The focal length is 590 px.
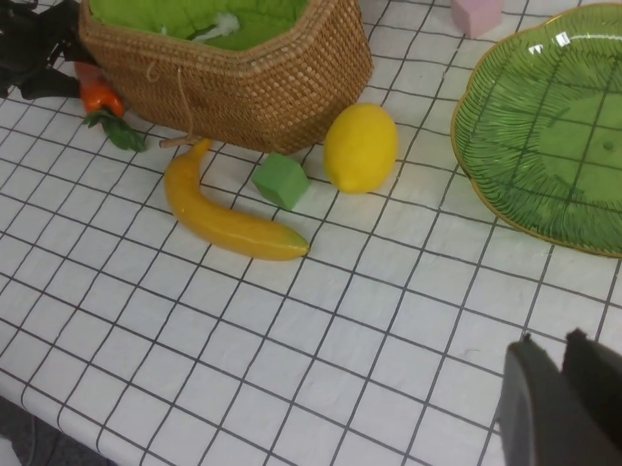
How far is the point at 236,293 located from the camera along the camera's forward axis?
0.535 m

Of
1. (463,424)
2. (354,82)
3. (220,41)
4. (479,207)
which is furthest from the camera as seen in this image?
(220,41)

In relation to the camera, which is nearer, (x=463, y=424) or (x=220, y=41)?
(x=463, y=424)

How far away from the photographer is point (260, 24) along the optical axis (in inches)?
26.13

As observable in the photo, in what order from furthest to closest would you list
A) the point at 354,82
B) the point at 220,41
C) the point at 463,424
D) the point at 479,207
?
the point at 220,41, the point at 354,82, the point at 479,207, the point at 463,424

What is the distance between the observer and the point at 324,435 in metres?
0.449

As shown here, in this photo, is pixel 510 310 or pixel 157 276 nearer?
pixel 510 310

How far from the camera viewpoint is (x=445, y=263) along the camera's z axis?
491 mm

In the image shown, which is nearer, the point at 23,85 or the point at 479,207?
the point at 479,207

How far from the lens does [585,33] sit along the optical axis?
1.754 ft

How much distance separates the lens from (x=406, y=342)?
1.532 ft

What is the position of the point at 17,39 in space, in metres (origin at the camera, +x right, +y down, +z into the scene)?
(-0.287, -0.190, 0.588)

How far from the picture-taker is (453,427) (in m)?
0.425

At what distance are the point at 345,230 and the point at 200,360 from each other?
0.566 ft

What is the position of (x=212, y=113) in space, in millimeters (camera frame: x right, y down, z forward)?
(-95, -116, 575)

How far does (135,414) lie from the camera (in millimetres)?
503

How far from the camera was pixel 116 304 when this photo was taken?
0.567 m

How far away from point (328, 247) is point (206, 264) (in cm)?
12.0

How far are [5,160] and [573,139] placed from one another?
0.634 meters

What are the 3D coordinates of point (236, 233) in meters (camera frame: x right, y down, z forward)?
(-0.068, 0.000, 0.532)

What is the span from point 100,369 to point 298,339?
0.188 metres

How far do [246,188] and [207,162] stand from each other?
0.064 meters

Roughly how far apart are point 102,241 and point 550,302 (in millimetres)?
433
